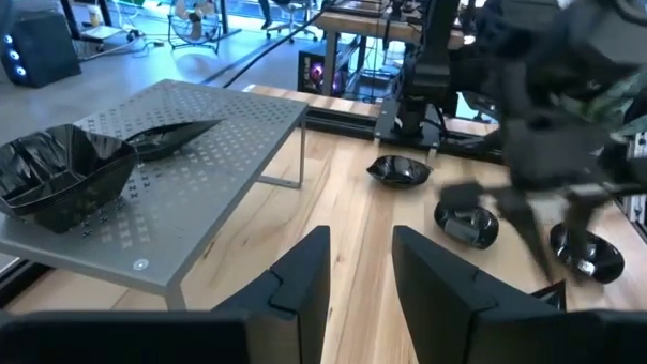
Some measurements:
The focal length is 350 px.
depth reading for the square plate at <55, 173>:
0.27 m
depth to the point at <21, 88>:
2.85 m
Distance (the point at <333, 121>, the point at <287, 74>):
2.91 m
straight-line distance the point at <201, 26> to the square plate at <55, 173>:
4.25 m
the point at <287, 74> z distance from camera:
3.43 m
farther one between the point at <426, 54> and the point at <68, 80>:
The point at <68, 80>
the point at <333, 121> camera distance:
0.71 m
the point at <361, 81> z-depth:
2.74 m
